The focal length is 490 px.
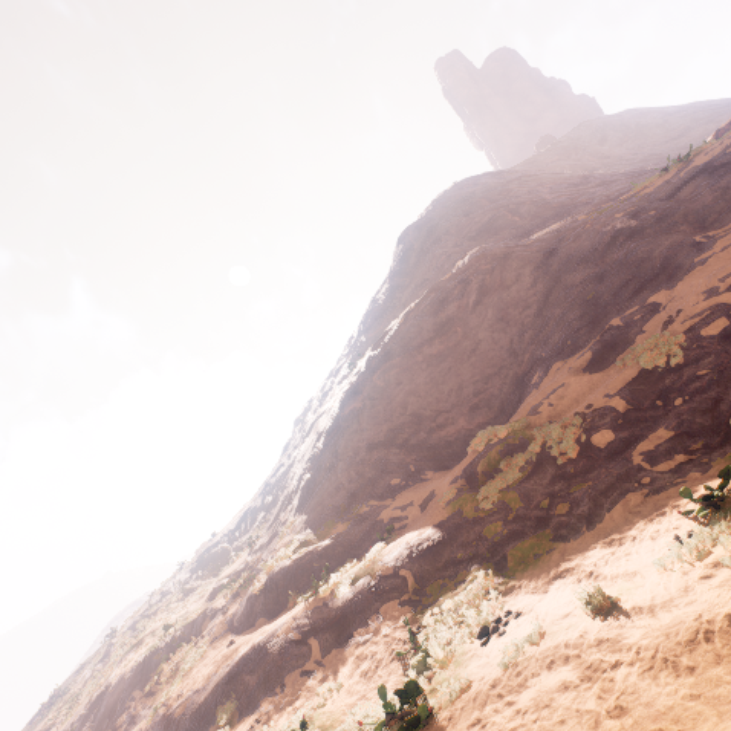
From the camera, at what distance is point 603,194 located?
26883 millimetres

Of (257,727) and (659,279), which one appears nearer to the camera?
(257,727)

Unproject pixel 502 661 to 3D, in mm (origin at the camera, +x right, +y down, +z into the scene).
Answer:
(1892, 4073, 6489)

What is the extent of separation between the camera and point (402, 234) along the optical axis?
41.7m

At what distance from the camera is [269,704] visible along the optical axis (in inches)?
445

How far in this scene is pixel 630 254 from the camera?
14.9 metres

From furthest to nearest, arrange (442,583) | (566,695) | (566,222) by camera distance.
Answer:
(566,222) → (442,583) → (566,695)

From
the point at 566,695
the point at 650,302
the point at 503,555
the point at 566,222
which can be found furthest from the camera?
the point at 566,222

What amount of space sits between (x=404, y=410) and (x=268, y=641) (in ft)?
32.2

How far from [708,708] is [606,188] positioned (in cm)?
2998

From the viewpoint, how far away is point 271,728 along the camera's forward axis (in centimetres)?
1024

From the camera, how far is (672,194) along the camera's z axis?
15887 mm

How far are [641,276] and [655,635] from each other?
11802 millimetres

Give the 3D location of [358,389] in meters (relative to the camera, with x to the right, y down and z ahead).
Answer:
(-0.26, 1.15, 22.99)

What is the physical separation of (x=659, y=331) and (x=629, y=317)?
7.11 feet

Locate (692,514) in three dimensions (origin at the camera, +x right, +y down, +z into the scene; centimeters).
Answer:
(473, 216, 676)

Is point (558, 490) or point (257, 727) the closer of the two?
point (558, 490)

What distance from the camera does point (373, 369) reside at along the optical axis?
76.0 feet

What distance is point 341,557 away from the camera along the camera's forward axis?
51.0 ft

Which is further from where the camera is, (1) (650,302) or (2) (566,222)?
(2) (566,222)

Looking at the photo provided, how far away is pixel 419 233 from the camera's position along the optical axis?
39475 mm

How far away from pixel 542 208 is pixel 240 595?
27333 mm

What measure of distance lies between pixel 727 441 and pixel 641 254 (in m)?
8.66
